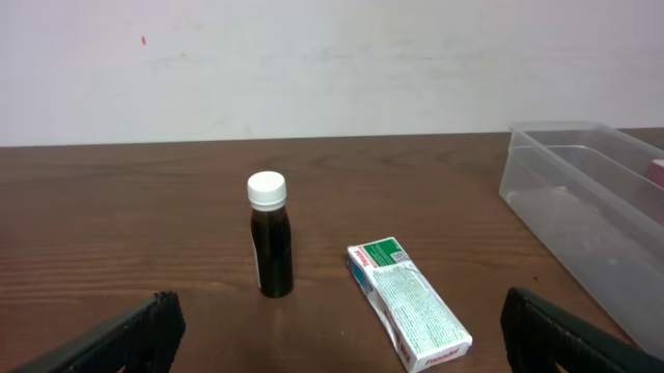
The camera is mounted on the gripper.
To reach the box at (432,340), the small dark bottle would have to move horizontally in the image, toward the right.
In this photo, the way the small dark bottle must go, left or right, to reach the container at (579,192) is right.
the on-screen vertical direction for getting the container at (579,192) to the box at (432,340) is down
